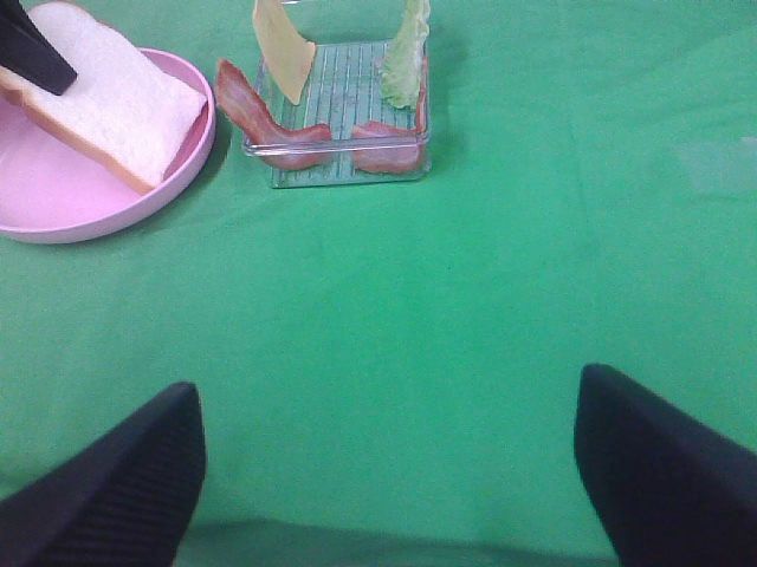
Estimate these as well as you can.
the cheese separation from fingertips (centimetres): 43.5
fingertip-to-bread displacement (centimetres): 18.1 to the left; 1.5 up; 36.0 forward
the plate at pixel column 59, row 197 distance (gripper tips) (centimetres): 42.3
